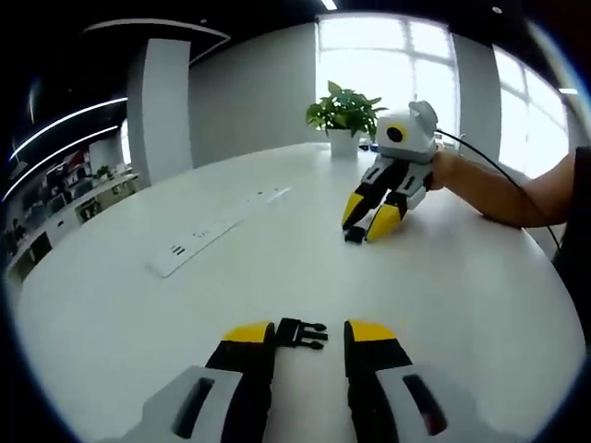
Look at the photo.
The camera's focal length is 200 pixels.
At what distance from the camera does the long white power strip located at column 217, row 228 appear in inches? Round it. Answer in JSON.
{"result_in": 10}
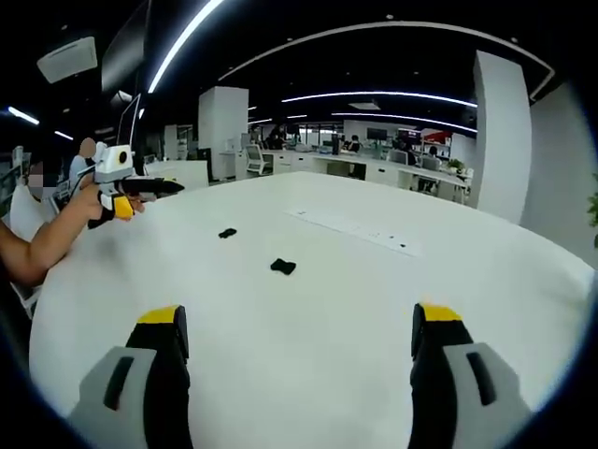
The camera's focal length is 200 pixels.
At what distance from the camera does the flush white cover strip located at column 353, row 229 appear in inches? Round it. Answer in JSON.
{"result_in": 14}
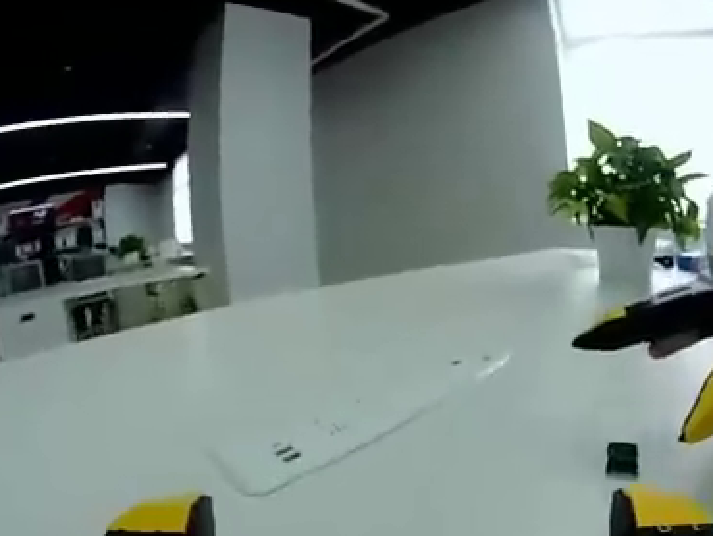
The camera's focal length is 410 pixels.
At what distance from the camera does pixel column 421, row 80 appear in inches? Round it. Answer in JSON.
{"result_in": 112}
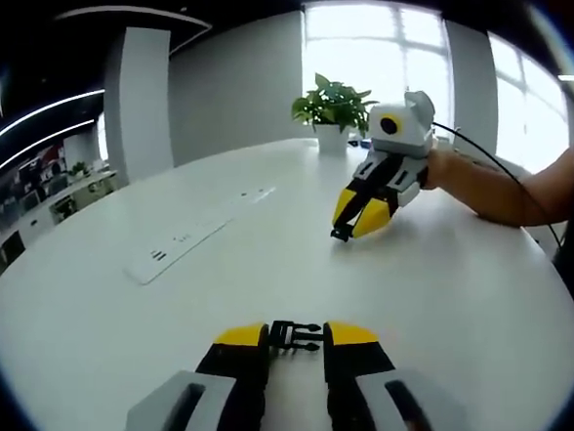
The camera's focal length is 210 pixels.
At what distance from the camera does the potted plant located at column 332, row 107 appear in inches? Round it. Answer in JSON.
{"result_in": 29}
